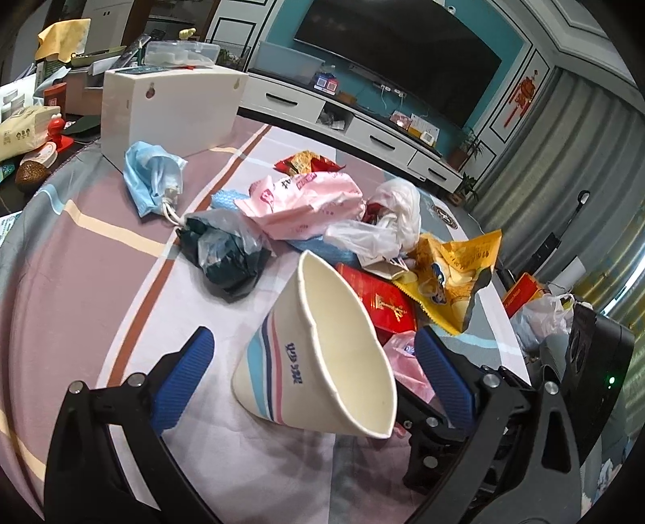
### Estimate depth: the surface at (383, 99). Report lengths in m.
About 1.698 meters.

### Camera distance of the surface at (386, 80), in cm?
Approximately 155.8 centimeters.

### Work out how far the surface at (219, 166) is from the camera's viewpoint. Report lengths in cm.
About 29.2 centimeters.

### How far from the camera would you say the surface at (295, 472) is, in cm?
Close to 11.2 centimeters.

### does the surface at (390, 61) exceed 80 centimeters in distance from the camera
yes

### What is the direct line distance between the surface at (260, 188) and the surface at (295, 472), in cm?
I'd say 20.8 centimeters.

